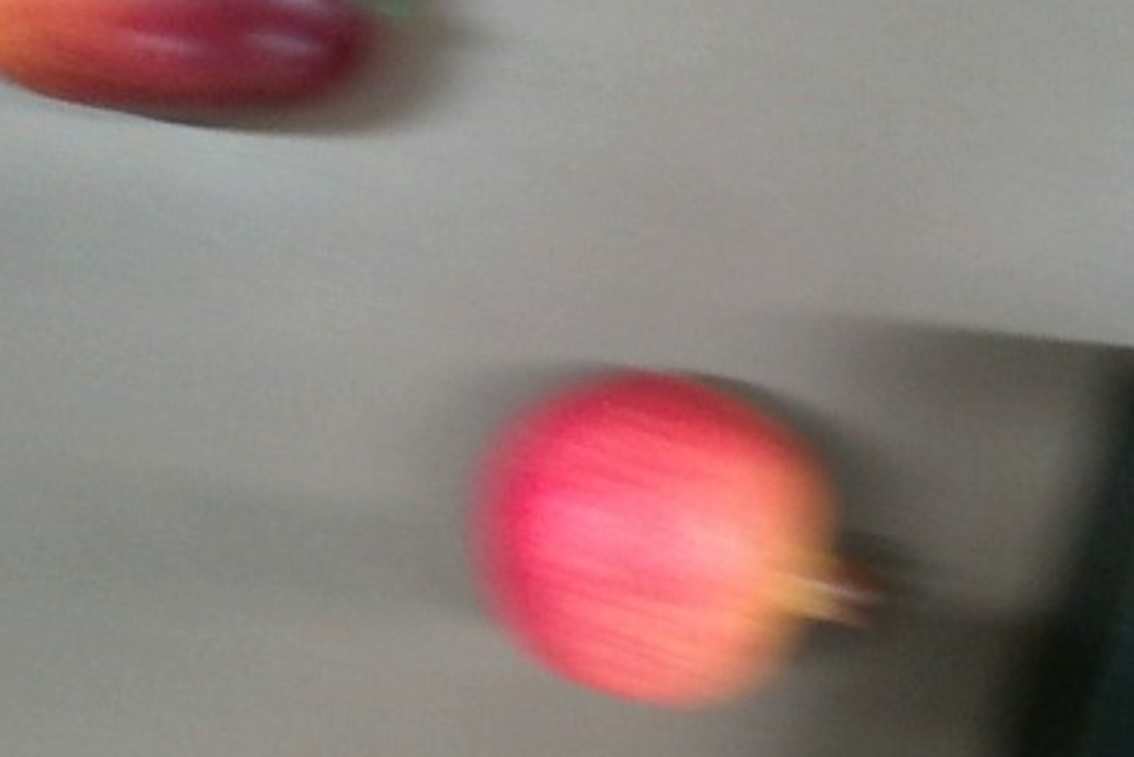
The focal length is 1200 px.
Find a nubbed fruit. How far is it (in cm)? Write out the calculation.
Pixel: (647, 542)
Opposite edges: (530, 654), (793, 434)
Size in pixels = √((793 − 530)² + (654 − 434)²) = 343 px
True size ≈ 7.8 cm
Distance from the camera = focal length × true size ÷ size in pixels = 1200 × 7.8 ÷ 343 = 27.3 cm
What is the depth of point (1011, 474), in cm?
31.4
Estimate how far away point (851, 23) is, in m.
0.296
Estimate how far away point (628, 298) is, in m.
0.313
